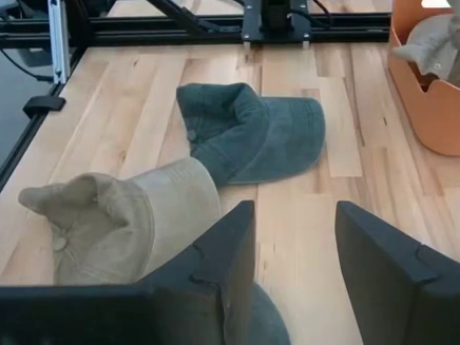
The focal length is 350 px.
how long the grey hat at (x=255, y=135) is? (Unit: cm)
18.6 cm
Is the grey hat at (x=255, y=135) small enough across to fit a 20 cm opening? Answer yes or no.
yes
depth from camera for the grey hat at (x=255, y=135)
(Unit: cm)
42.1 cm
What depth would a depth sensor at the camera report for the stitched brim at (x=291, y=150)? (Unit: cm)
43.7 cm
